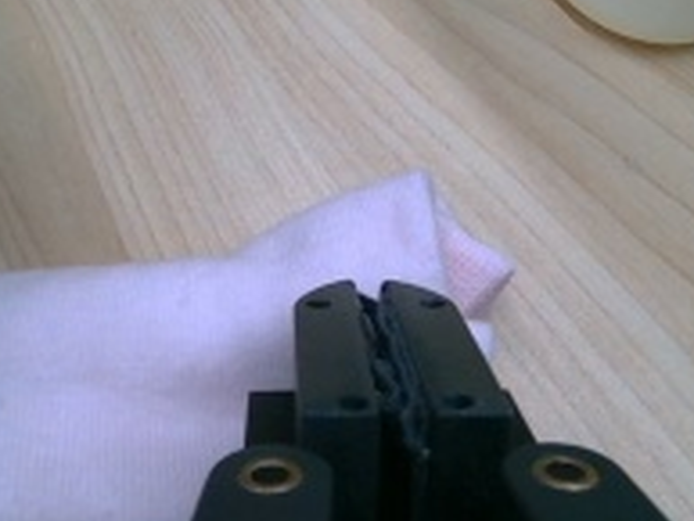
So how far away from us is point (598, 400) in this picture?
5 in.
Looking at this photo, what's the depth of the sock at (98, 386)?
4 in.
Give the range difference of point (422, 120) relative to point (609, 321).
1 in.
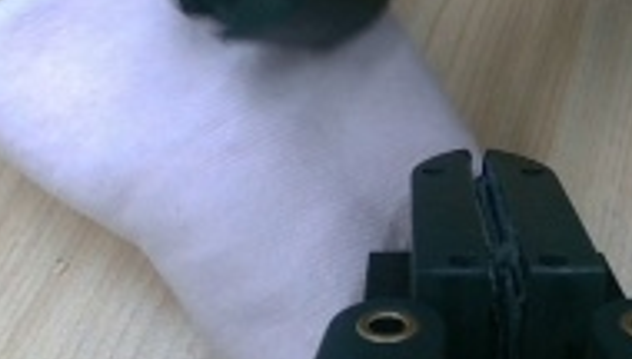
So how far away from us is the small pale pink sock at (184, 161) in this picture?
4 in.
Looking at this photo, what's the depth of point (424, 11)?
6 in.
